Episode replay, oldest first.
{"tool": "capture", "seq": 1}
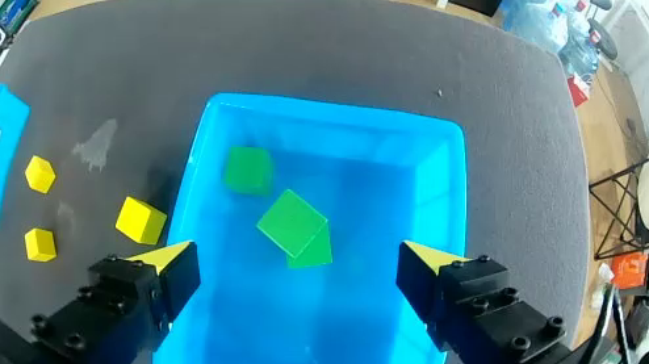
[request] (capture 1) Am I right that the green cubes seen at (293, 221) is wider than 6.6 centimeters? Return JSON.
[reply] {"estimate": false}
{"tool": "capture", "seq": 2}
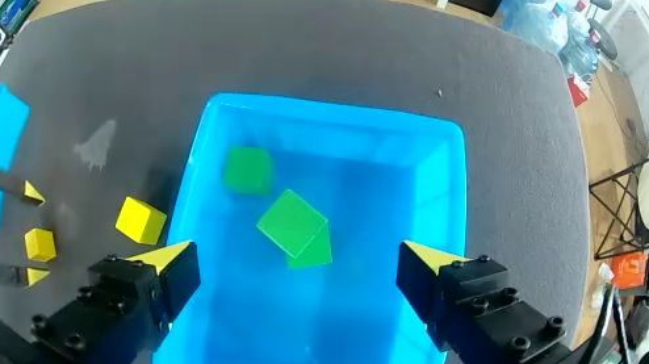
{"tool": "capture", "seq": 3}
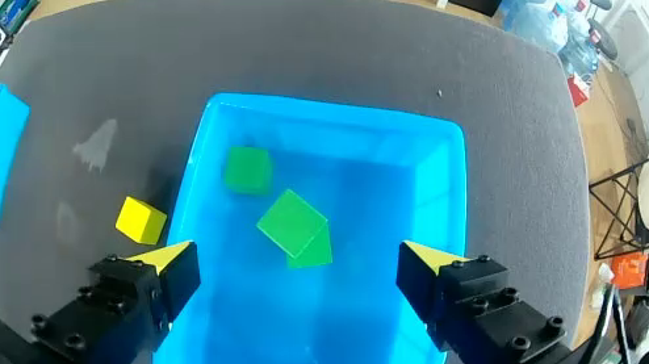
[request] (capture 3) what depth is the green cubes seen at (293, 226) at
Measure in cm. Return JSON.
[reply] {"estimate_cm": 14.8}
